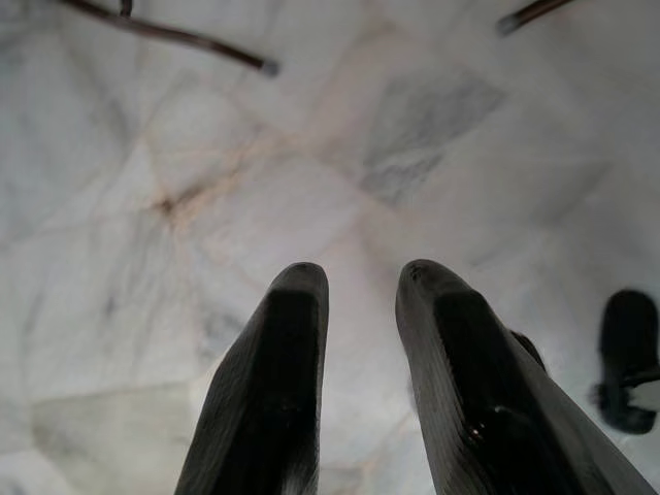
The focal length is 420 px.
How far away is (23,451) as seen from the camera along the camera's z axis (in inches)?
32.21

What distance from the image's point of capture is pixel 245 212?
2.338ft

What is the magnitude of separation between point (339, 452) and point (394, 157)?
0.47 meters

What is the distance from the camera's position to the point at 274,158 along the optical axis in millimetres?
710

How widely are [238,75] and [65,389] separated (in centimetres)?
67.2

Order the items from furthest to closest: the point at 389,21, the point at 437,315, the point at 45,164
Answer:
the point at 45,164 > the point at 389,21 > the point at 437,315

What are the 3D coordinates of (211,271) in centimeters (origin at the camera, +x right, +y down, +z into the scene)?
(-20.5, 4.1, 72.1)

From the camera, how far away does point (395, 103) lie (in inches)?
26.53

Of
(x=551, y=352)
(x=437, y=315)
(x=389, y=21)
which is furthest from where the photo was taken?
(x=389, y=21)

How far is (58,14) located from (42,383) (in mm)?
728

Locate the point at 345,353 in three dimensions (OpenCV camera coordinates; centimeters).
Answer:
(2.2, 16.5, 65.9)

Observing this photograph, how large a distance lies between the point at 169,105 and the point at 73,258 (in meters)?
0.34

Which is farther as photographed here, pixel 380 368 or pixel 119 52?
pixel 119 52

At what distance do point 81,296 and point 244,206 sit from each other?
371 millimetres

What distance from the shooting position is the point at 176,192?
759mm

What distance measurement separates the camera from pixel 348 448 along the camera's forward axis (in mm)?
653

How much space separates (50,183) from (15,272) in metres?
0.19

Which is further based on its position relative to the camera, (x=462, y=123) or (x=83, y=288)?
(x=83, y=288)

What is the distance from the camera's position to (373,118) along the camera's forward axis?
2.222ft

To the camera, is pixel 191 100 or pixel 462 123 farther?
pixel 191 100

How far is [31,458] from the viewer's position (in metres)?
0.81

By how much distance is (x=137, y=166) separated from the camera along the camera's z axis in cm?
78.8

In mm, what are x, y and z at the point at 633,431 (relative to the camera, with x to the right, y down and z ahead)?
(405, 246, 562)
